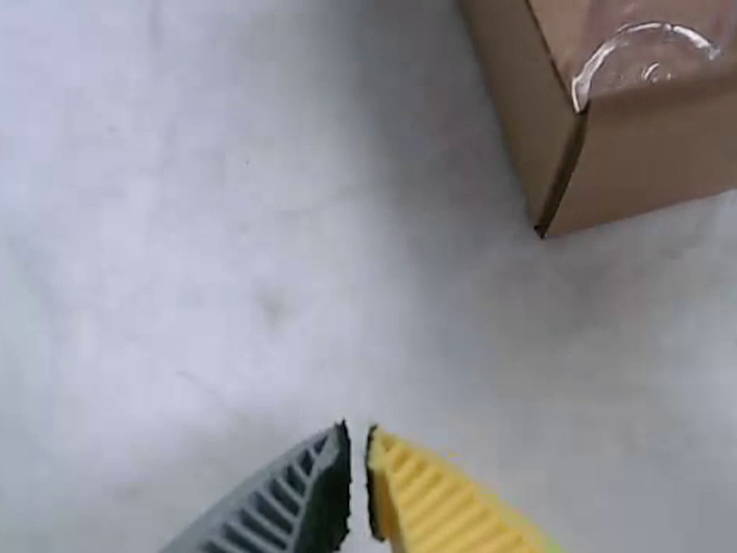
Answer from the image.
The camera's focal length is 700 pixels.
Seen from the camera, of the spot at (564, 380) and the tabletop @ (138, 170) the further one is the tabletop @ (138, 170).
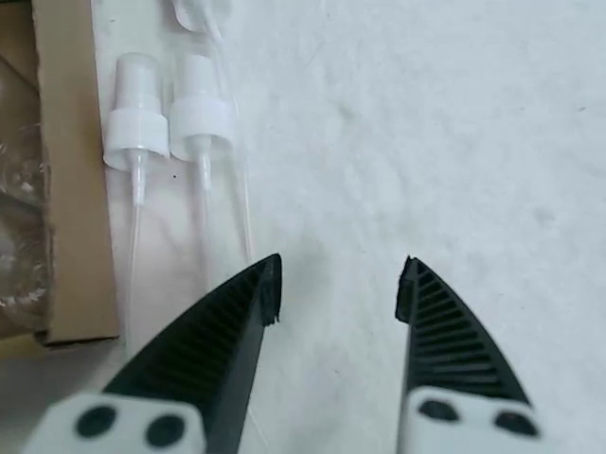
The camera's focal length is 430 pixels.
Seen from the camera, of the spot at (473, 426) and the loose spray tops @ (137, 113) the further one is the loose spray tops @ (137, 113).
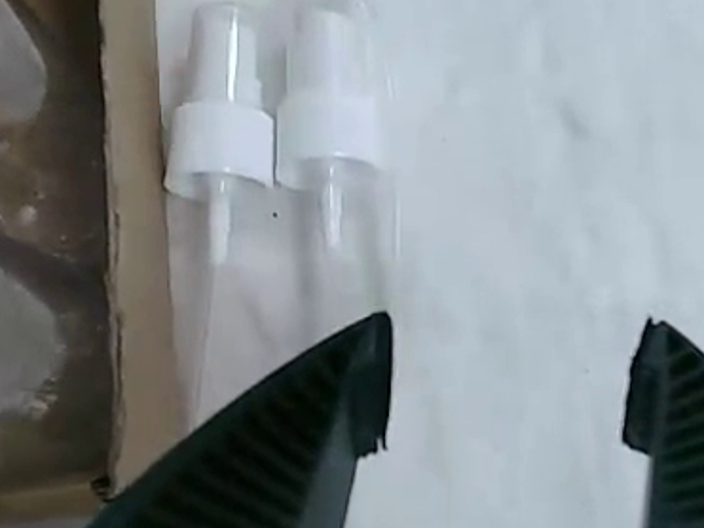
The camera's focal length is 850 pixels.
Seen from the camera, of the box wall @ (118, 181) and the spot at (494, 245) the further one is the spot at (494, 245).
